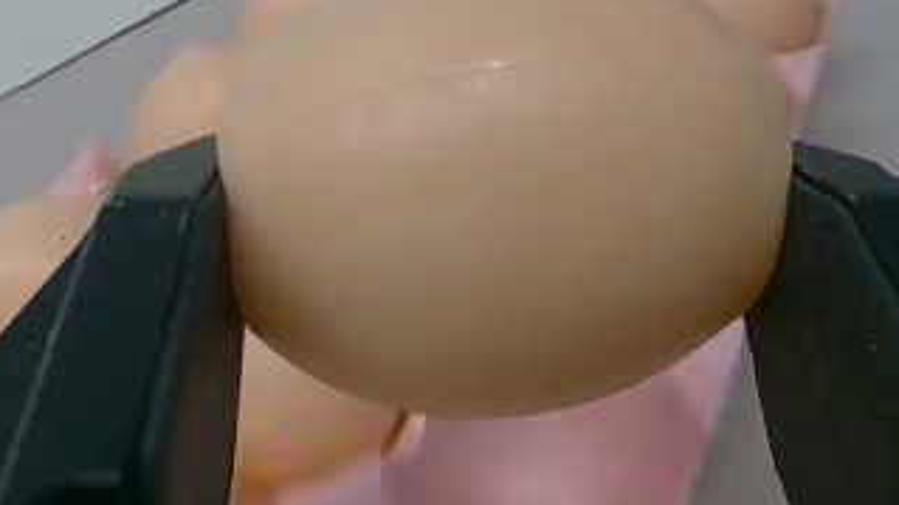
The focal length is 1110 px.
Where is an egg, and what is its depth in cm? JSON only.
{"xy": [503, 162], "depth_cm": 7.9}
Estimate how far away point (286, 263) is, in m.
0.084
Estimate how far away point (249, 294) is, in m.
0.088
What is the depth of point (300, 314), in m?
0.086
